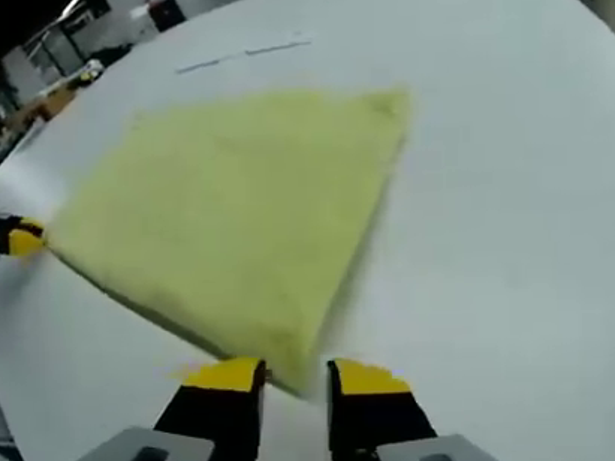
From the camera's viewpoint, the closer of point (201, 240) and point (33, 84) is point (201, 240).
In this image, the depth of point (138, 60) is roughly 84.8 cm.
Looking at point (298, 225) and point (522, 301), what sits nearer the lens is point (522, 301).
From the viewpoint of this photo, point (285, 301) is 16.1 cm away.
